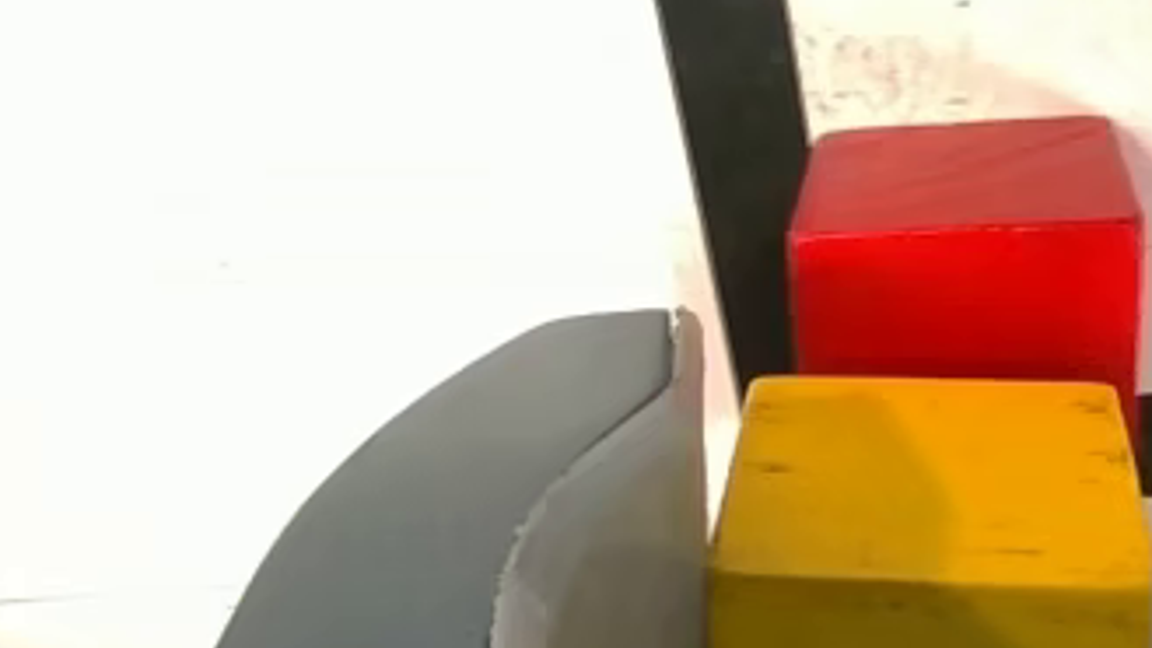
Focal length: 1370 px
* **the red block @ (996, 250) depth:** 15.6 centimetres
